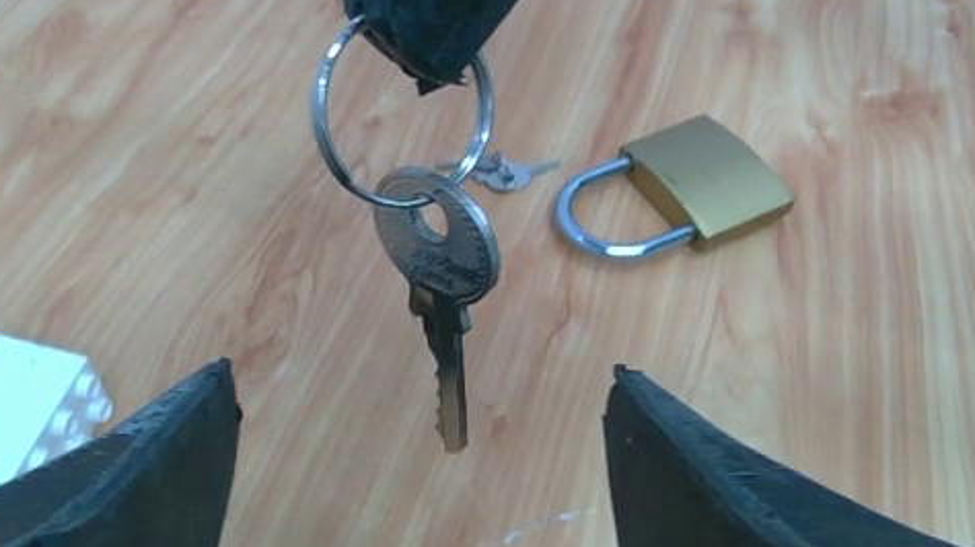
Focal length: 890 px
<question>Tell me the gap between the fingertips and the small padlock located at (696,171). Answer in a sentence.</question>
<answer>Measured from the fingertips, the small padlock located at (696,171) is 291 mm away.</answer>
<question>How much reach is still needed along the approach axis to get level with the striped block located at (1,402)? Answer in a sentence.</question>
<answer>Measured along the approach axis, the fingertips are short of the striped block located at (1,402) by 81 mm.</answer>
<question>How far left or right should I steer the arm to line up with the striped block located at (1,402)? Answer in a sentence.</question>
<answer>Measured left/right from the fingertips, the striped block located at (1,402) sits 149 mm to the left.</answer>
